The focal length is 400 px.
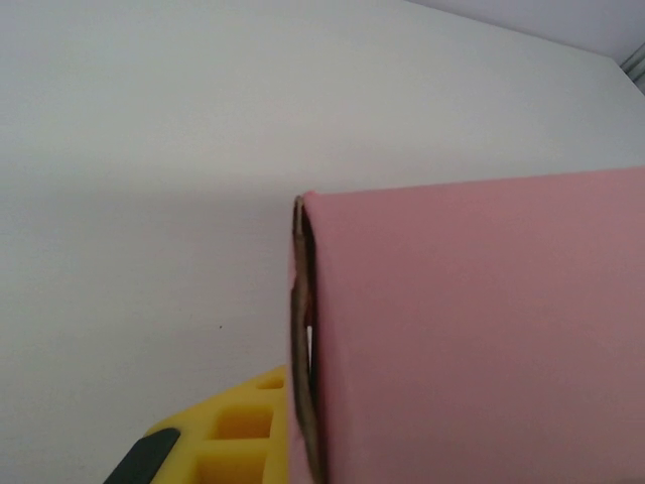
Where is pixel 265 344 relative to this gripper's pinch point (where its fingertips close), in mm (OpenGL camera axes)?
(-31, -21, -121)

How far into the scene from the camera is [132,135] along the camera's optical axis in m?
0.256

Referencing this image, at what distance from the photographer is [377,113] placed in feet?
1.168

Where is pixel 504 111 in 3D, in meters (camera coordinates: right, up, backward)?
(0.205, 0.145, -0.435)

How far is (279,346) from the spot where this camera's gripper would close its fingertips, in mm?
127

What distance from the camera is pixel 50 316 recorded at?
0.187 m

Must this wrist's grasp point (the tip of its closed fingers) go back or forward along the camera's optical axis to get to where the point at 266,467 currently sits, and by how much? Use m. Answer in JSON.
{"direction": "back", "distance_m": 0.035}

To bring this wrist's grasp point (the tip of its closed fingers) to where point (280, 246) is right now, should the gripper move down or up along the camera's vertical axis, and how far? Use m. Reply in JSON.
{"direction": "up", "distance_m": 0.032}

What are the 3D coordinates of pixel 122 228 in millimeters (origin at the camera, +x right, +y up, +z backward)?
(-111, 8, -221)

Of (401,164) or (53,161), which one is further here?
(401,164)

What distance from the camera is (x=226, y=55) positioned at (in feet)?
1.079

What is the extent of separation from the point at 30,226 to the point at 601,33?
77.7 cm

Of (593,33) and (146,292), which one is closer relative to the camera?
(146,292)

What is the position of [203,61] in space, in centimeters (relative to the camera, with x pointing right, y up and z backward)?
(-9.4, 14.5, -31.6)

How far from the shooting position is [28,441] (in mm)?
161

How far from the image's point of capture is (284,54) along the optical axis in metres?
0.356

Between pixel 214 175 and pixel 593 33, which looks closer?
pixel 214 175

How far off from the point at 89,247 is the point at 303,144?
0.541ft

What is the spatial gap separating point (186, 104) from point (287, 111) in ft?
0.255

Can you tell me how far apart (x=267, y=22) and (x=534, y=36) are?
17.13 inches

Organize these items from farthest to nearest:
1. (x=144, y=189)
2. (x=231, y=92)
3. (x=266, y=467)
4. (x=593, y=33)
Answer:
(x=593, y=33) → (x=231, y=92) → (x=144, y=189) → (x=266, y=467)

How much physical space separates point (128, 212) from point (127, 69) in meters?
0.126

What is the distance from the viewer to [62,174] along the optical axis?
0.226 m

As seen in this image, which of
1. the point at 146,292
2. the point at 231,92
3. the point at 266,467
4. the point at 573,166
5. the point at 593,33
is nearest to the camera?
the point at 266,467

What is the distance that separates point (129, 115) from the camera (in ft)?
0.865

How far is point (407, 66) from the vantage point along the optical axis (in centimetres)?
41.7

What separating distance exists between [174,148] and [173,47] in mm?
108
